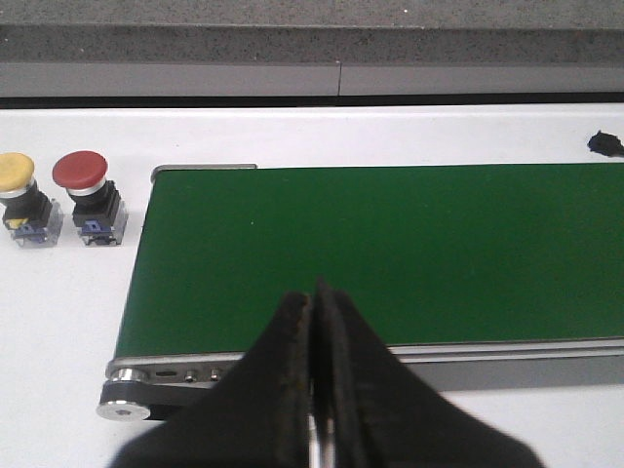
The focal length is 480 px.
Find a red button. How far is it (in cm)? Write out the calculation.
Location: (79, 170)
Opposite edges: (53, 170), (106, 170)
Apparent size = 106 − 53 = 53 px
Actual size ≈ 3.7 cm
Distance = focal length × actual size / apparent size = 480 × 3.7 / 53 = 33.5 cm
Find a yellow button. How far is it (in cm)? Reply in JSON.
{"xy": [16, 165], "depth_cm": 35.4}
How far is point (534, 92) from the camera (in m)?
0.550
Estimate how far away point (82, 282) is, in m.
0.376
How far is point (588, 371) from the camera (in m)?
0.342
